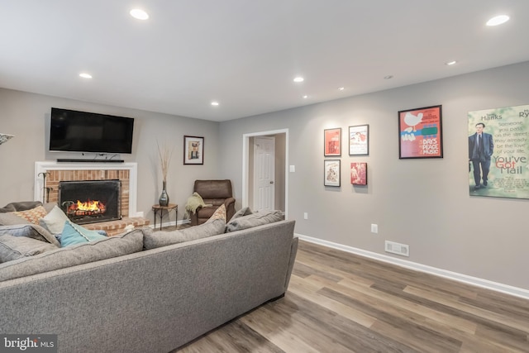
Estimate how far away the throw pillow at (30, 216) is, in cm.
255.7
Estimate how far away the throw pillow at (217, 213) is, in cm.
223.4
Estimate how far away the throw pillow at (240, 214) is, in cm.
245.2
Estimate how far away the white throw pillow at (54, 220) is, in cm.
220.1
